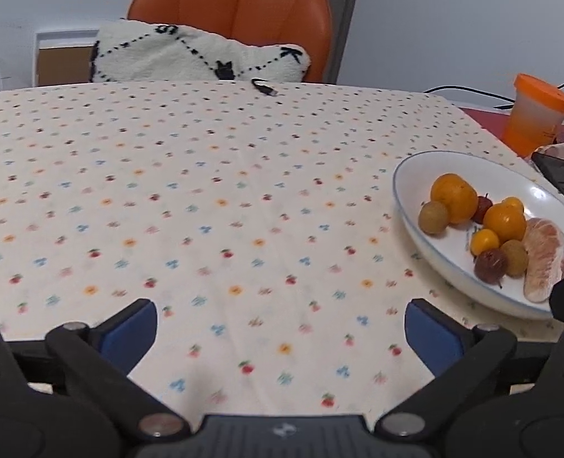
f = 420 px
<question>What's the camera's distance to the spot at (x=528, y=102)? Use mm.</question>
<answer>483 mm</answer>
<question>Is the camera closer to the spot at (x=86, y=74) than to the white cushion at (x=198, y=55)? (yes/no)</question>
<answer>No</answer>
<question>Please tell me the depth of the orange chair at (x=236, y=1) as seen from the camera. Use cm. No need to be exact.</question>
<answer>87 cm</answer>
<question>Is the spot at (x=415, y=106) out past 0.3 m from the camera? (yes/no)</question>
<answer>Yes</answer>
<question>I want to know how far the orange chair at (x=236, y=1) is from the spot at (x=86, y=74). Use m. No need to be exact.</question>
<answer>0.83 m</answer>
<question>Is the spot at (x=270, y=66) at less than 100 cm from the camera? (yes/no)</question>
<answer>Yes</answer>
